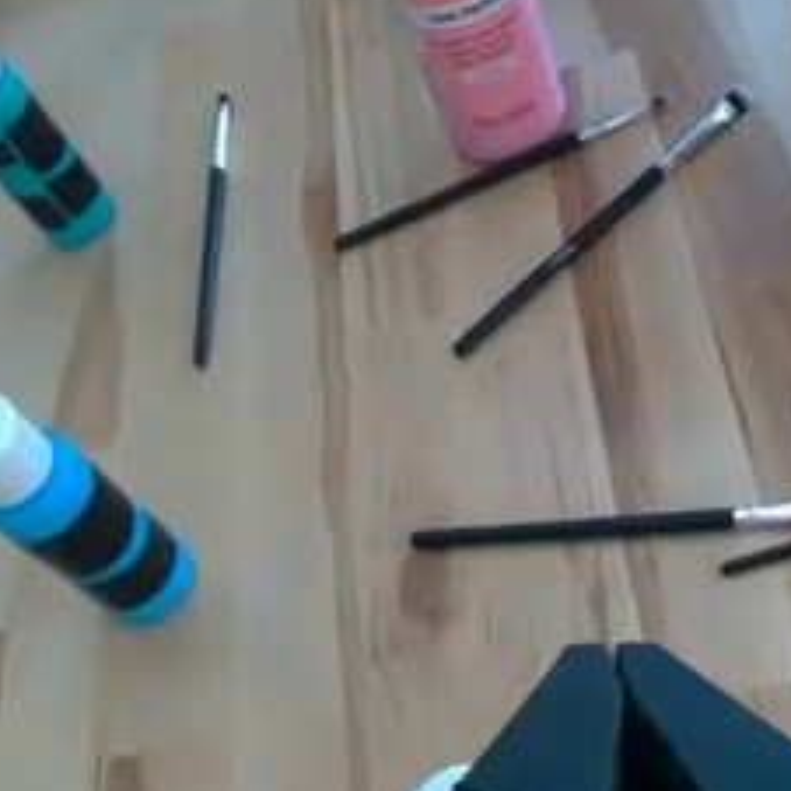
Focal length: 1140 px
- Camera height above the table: 31.7 centimeters
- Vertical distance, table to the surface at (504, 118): 2.2 centimeters
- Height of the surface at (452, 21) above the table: 6.9 centimeters
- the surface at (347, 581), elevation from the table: 0.0 centimeters
